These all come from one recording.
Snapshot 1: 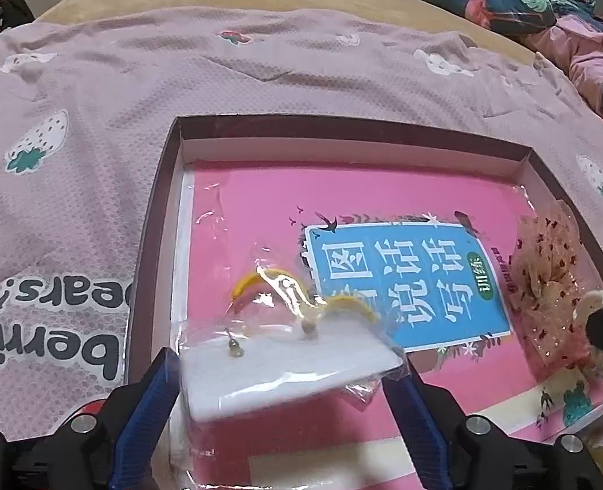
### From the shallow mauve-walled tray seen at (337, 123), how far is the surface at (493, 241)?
141 millimetres

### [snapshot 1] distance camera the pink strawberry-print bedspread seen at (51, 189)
193 millimetres

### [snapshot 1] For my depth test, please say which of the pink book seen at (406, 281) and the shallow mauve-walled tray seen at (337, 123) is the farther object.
the shallow mauve-walled tray

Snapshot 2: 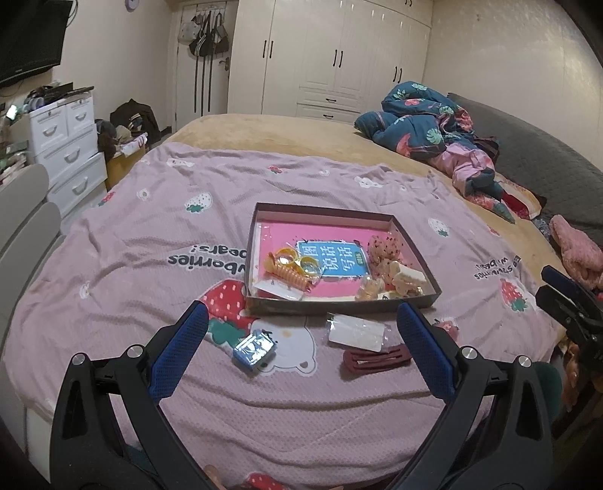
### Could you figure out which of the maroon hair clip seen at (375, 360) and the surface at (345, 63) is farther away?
the surface at (345, 63)

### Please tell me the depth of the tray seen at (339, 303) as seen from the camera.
287 millimetres

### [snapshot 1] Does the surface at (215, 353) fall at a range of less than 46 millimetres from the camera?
no

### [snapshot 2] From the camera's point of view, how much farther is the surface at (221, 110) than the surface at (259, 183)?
2191 millimetres

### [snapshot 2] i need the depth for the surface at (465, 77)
1560 millimetres

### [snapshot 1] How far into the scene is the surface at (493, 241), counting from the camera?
231 millimetres

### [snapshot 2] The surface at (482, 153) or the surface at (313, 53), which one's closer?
the surface at (482, 153)

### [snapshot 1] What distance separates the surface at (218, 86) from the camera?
288 millimetres

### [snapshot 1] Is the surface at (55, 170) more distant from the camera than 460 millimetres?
no

